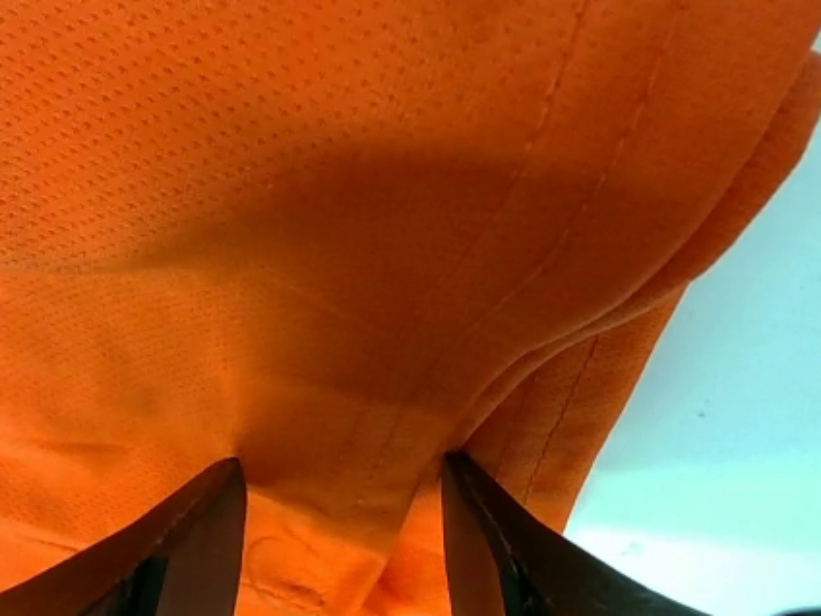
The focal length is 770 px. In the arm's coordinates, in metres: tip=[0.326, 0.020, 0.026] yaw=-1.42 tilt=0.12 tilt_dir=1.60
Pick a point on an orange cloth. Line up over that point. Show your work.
Orange cloth: pixel (330, 192)
Going straight down, the gripper lands at: (343, 470)
Error right in the picture ≈ 0.002 m
Error up in the picture ≈ 0.068 m
Picture right, in the arm's axes = (cos(yaw), sin(yaw)) = (cos(-1.42), sin(-1.42)) = (0.150, -0.989)
Picture up, in the arm's axes = (-sin(yaw), cos(yaw)) = (0.989, 0.150)
Move = error right × picture right + error up × picture up = 0.002 × (0.150, -0.989) + 0.068 × (0.989, 0.150) = (0.068, 0.008) m
Target = tip + move = (0.326, 0.020) + (0.068, 0.008) = (0.394, 0.028) m
Length of the move = √(0.068² + 0.008²) = 0.068 m
Lined up before moving (within 0.02 m)? 0.068 ≥ 0.02, so no
